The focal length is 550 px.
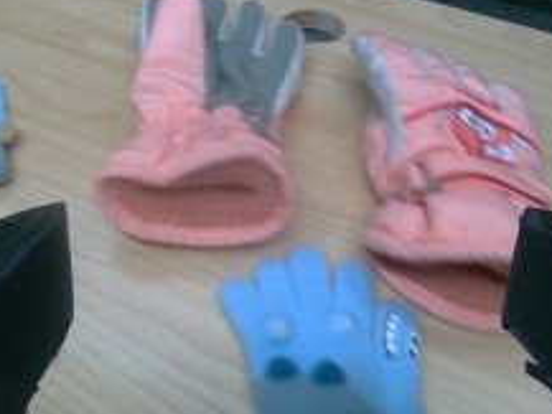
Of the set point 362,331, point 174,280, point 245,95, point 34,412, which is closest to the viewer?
point 34,412

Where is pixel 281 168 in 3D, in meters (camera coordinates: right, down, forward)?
(0.002, -0.018, 0.260)

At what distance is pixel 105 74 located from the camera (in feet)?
1.23

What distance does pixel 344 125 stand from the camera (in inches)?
14.04

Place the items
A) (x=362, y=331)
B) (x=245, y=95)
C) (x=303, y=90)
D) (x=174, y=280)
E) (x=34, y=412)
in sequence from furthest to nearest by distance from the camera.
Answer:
(x=303, y=90), (x=245, y=95), (x=174, y=280), (x=362, y=331), (x=34, y=412)

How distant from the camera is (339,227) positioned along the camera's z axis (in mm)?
301

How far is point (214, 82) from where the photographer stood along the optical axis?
0.32 metres

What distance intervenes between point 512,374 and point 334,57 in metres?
0.25

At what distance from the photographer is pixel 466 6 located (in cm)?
165.7

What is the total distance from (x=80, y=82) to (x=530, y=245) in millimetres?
341

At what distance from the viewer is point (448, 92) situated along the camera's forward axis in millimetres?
305

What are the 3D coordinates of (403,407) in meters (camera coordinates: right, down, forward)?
(0.051, 0.082, 0.229)

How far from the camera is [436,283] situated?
0.27 metres

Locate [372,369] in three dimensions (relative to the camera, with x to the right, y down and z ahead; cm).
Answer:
(4.0, 6.9, 23.8)

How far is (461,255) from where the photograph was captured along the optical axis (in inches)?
9.24

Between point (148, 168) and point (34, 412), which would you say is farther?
point (148, 168)

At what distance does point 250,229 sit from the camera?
27.7 centimetres

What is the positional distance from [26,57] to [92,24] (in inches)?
2.38

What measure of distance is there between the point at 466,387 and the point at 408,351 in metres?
0.03

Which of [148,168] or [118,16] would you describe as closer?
[148,168]

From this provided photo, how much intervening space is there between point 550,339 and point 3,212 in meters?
0.28

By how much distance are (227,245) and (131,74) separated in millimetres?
162

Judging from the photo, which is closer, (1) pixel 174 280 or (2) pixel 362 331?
(2) pixel 362 331
